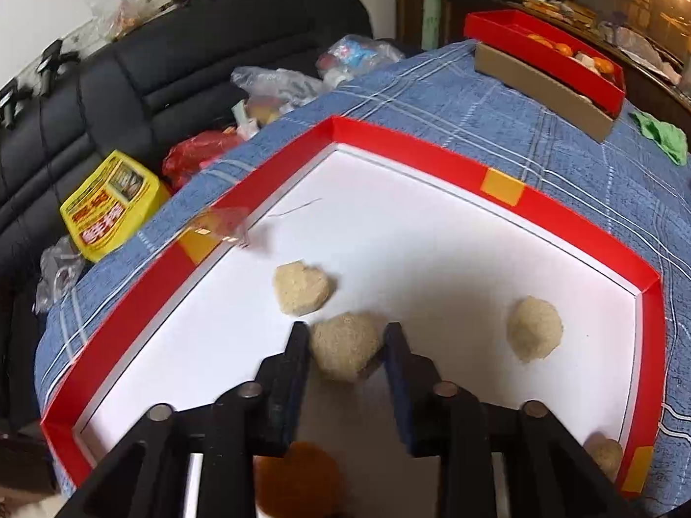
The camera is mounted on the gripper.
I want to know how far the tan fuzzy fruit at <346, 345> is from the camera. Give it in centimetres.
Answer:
10.8
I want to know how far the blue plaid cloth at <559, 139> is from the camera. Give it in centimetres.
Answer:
23.2
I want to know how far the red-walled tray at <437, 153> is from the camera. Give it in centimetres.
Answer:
17.3
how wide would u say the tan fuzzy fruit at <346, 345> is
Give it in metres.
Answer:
0.026
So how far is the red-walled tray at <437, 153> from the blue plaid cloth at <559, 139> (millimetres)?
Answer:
184
